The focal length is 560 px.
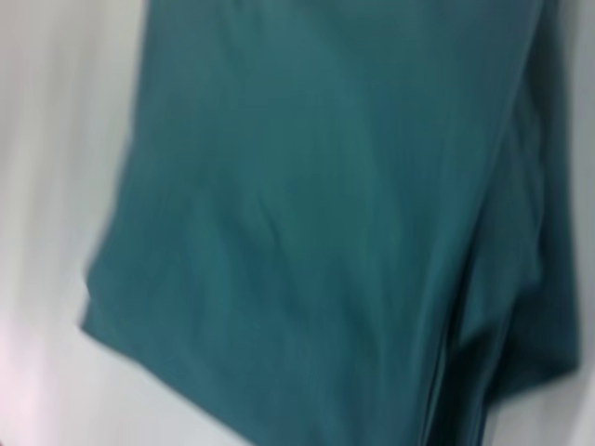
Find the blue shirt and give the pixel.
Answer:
[325,214]

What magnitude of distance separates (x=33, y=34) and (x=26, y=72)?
0.034m

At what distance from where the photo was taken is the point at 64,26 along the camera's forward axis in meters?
0.472

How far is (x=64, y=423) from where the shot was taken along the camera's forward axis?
456 mm

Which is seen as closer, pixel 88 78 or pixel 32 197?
pixel 88 78

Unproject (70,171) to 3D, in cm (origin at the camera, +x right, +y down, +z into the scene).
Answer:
(-18.9, -4.4, 46.1)

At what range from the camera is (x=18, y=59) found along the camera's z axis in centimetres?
53.6

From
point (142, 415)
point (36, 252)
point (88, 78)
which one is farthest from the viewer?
point (36, 252)

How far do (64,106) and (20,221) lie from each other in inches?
4.90

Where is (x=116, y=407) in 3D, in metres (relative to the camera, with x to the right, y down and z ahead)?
(-0.133, 0.131, 0.408)

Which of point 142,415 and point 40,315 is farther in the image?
point 40,315

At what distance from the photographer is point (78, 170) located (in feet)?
1.483

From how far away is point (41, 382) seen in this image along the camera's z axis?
0.486 metres

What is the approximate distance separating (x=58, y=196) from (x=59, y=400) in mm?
168

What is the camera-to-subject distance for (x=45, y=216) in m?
0.489

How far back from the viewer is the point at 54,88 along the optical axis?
48.3 centimetres

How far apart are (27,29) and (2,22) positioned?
64 millimetres

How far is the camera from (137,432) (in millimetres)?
391
